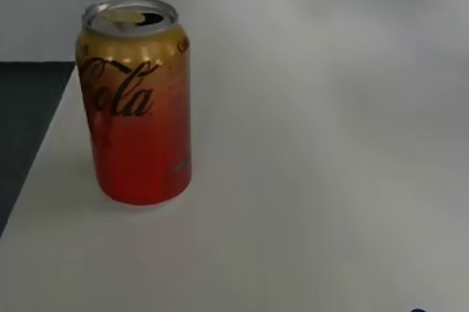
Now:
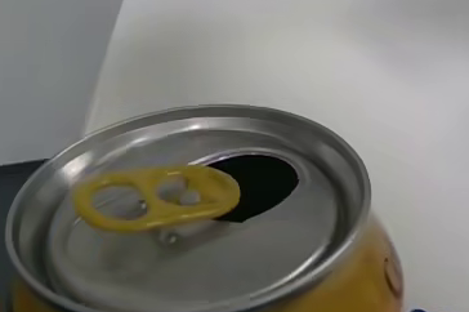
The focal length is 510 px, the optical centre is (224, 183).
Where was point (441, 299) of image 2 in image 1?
[269, 124]
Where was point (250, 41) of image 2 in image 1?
out of view
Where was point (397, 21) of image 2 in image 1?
out of view
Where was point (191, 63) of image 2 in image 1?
out of view
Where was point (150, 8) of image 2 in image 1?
out of view
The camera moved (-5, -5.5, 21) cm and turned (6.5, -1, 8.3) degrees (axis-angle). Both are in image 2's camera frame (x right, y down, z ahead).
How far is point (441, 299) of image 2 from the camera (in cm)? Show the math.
Match in image 1: (269, 124)
Lens distortion: small
Corrected for the turn = (269, 124) rotated by (-6.5, 1, -8.3) degrees = (273, 175)
Shift in x = 273 - 441 = -168 px
Pixels from centre = 273 - 224 = 49 px
Depth = (focal length × move right - pixels from centre × move ahead) / shift = (510 × (-5) - 49 × 21) / (-168) = (-2550 - 1029) / (-168) = -3579 / (-168) = 21.3 cm
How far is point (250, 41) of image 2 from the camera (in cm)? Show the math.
Match in image 1: out of view, so can't triangulate
Depth ≈ 48.6 cm
